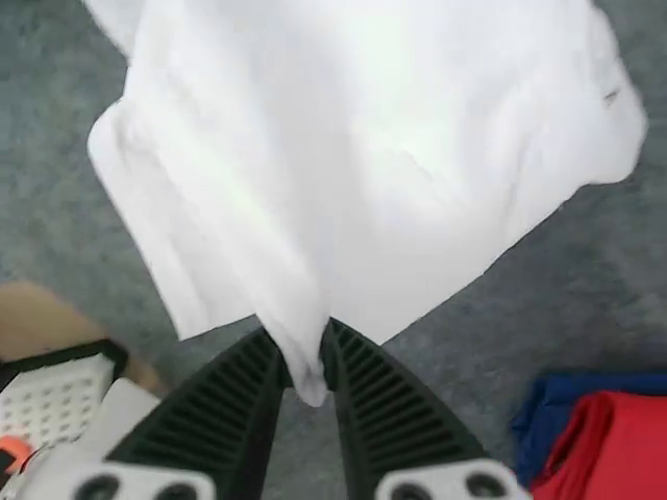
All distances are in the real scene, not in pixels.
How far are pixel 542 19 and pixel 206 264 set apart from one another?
0.584 ft

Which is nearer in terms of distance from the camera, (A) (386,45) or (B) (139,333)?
(A) (386,45)

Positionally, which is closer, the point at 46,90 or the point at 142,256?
the point at 46,90

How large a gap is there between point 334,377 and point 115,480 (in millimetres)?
54

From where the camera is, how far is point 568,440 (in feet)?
0.806

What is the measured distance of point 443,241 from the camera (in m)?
0.210

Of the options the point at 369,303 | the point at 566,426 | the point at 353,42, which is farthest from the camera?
the point at 566,426

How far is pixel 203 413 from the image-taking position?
9.1 centimetres

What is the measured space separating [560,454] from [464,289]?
0.103 meters

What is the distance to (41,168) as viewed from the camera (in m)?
0.209

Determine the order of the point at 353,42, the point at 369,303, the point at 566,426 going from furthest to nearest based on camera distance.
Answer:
the point at 566,426 → the point at 369,303 → the point at 353,42

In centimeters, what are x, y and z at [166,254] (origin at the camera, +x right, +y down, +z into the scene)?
(-8.4, 0.2, 22.3)

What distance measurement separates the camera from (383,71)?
7.40 inches

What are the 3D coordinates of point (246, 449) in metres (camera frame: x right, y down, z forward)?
(-0.017, 0.036, 0.085)

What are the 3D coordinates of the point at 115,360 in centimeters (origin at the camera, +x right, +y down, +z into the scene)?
(-12.1, 5.9, 25.0)

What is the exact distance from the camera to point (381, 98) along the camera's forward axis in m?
0.192

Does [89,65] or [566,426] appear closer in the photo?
[89,65]

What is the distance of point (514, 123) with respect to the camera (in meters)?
0.196

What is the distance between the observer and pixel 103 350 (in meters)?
0.247

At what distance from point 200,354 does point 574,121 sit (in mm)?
205

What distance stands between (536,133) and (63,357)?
256 mm

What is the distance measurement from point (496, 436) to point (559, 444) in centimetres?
4.1

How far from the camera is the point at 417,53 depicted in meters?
0.186
